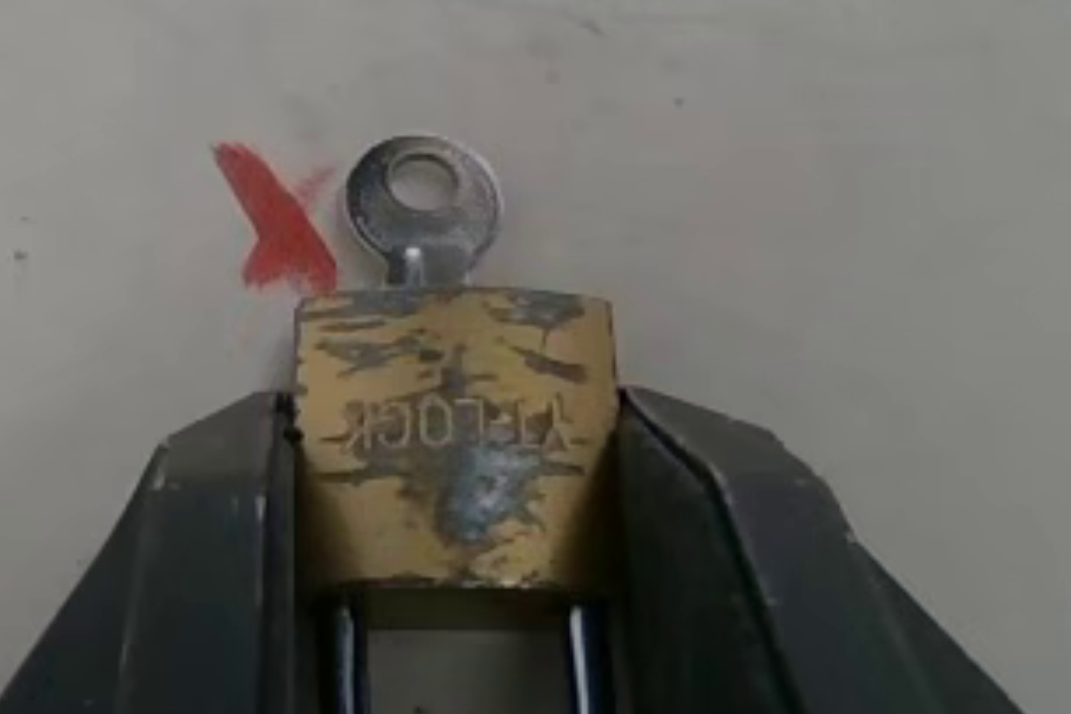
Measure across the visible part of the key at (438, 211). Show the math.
Real size ≈ 1.2 cm
Opposite edges: (348, 211), (498, 211)
Apparent size = 498 − 348 = 150 px
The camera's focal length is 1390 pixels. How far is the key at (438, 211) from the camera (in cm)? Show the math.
Distance from the camera = focal length × real size / apparent size = 1390 × 1.2 / 150 = 11.1 cm
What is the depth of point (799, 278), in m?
0.119
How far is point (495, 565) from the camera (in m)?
0.088
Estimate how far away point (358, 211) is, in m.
0.113
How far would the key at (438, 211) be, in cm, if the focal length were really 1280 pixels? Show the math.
Distance from the camera = focal length × real size / apparent size = 1280 × 1.2 / 150 = 10.2 cm
